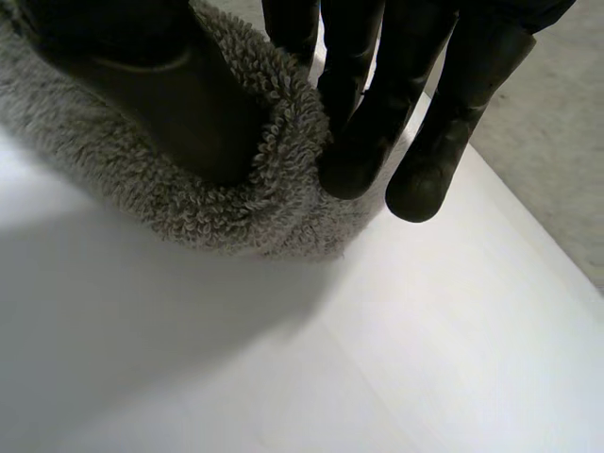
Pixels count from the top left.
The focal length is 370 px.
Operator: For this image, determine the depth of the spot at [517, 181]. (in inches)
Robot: about 23.0 in
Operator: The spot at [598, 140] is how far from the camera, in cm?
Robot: about 51.5 cm
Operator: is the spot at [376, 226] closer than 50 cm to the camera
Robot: yep
